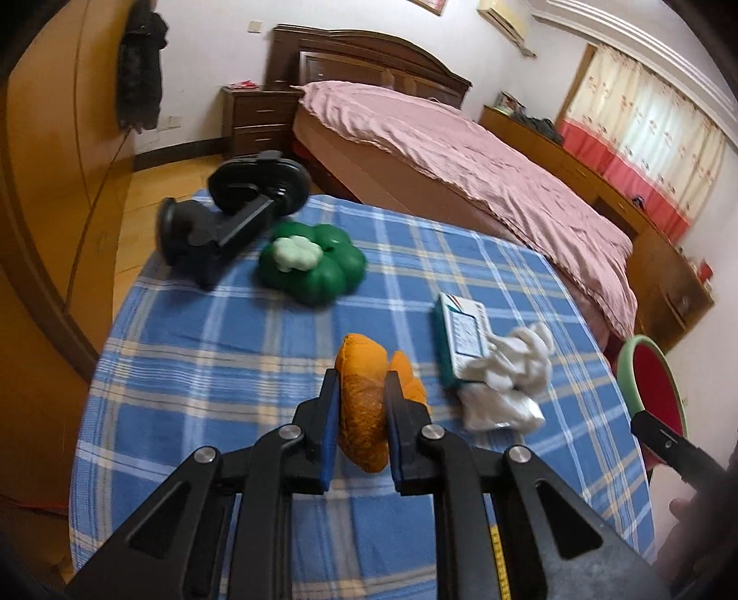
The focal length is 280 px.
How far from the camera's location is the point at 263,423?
157 mm

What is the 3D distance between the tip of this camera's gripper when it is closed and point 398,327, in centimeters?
11.3

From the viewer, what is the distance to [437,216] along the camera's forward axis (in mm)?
922

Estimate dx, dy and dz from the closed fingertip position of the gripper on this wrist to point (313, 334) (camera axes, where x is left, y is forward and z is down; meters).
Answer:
(0.039, 0.081, -0.013)

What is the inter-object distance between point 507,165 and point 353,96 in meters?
1.00

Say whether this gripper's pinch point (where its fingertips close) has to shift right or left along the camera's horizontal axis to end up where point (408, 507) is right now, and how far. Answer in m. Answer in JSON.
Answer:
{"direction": "right", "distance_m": 0.027}

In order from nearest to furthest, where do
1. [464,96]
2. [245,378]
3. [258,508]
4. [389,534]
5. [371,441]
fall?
[258,508] → [371,441] → [389,534] → [245,378] → [464,96]

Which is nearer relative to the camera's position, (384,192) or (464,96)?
(384,192)

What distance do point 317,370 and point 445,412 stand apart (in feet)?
0.33

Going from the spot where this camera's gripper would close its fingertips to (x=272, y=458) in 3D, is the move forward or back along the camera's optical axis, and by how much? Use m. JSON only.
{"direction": "back", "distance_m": 0.068}

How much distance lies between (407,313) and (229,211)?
21.6 cm

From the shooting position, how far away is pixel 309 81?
142.0 cm

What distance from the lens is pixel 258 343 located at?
194 mm

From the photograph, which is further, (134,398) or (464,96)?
(464,96)

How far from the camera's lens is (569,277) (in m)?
0.64

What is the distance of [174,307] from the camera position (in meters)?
0.19

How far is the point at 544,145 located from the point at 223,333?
11.145 feet

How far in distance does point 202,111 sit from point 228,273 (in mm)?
1890

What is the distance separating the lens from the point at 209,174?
1.39 meters

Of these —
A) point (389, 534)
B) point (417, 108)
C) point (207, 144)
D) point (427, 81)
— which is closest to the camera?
point (389, 534)

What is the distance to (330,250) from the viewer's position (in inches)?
9.50

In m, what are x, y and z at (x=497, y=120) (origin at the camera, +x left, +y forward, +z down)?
(-1.563, 2.573, -2.201)

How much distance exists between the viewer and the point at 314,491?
0.211ft

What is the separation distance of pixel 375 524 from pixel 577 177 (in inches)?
128.89

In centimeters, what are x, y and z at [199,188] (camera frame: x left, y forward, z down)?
(91.4, 127.4, -64.5)

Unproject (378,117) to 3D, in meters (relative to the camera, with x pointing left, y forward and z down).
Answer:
(-0.063, 1.158, -0.909)

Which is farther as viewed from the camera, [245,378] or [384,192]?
[384,192]
